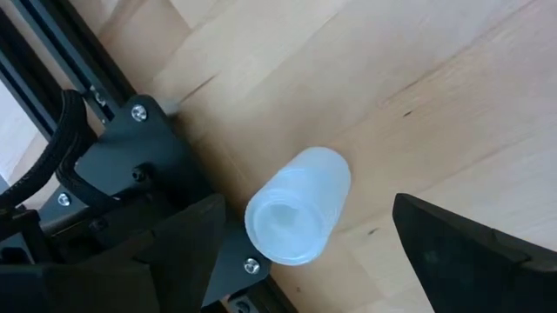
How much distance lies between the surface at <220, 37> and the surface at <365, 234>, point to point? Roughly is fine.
roughly 135 mm

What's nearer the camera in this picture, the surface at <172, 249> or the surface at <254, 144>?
the surface at <172, 249>

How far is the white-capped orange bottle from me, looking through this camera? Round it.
no white-capped orange bottle visible

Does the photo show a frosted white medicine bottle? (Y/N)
Y

